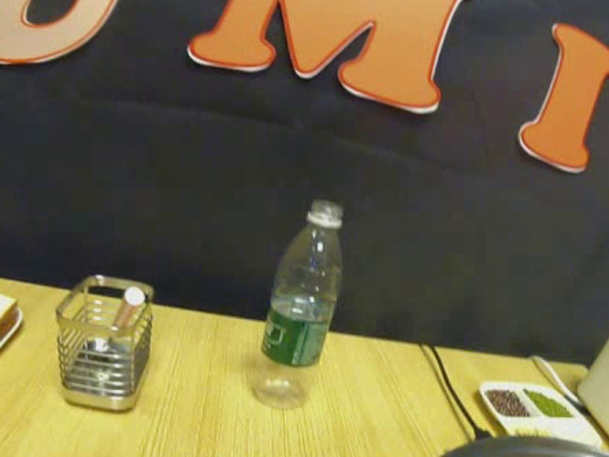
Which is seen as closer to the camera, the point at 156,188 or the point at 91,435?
the point at 91,435

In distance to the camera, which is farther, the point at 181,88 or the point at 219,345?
the point at 181,88

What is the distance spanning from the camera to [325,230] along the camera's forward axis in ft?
1.306

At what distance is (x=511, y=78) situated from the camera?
620 millimetres

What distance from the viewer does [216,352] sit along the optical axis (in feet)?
1.652

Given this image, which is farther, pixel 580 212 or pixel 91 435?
pixel 580 212

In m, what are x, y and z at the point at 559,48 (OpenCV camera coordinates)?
(0.418, -0.383, 0.606)

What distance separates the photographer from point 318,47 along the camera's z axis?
0.588m

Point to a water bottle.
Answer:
(301,296)

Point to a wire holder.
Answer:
(103,344)

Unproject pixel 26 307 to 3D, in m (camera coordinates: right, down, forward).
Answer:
(-0.382, 0.099, 0.504)

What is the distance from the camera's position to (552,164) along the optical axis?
0.665 meters

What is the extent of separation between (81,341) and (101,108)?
1.353ft

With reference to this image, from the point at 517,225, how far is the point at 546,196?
8.1 cm

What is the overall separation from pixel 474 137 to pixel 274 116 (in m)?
0.307

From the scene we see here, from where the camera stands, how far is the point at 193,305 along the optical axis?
69.5 cm

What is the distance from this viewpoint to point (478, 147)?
2.136ft

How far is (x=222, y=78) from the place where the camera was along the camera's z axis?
23.41 inches

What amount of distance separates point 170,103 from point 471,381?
0.623 m
